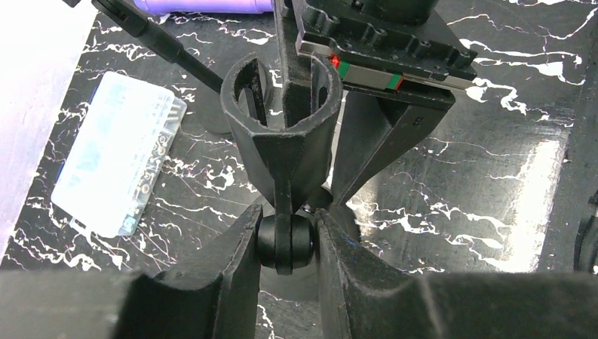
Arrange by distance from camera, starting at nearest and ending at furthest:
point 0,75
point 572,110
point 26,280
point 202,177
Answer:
point 26,280 < point 572,110 < point 202,177 < point 0,75

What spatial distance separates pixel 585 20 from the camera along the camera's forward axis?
29.2 centimetres

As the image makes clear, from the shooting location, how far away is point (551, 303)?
0.032 m

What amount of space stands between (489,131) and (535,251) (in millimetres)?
109

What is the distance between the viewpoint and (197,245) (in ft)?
1.284

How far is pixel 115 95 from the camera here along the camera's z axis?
449mm

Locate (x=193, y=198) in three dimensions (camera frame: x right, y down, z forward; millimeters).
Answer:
(-133, 37, 408)

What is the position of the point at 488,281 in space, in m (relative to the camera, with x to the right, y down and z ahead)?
(0.019, 0.012, 0.033)

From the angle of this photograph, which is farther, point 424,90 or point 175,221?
point 175,221

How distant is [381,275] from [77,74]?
0.660 metres

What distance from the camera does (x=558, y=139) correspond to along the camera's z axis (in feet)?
0.919

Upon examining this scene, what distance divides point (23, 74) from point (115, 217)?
30.7 cm

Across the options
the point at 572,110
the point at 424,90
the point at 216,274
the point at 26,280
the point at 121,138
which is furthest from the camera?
the point at 121,138

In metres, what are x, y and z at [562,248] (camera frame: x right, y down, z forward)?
(0.213, 0.064, 0.264)

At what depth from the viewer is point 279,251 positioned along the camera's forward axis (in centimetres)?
12.0

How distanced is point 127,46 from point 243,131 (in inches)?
20.95

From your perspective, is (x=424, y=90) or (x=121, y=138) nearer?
(x=424, y=90)

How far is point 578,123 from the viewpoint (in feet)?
0.910

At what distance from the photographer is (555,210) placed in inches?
10.65

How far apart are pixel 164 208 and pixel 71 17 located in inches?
15.50

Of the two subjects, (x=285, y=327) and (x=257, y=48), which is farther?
(x=257, y=48)

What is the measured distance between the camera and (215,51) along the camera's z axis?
0.447 meters

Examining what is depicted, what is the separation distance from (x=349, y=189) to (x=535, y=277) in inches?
5.91
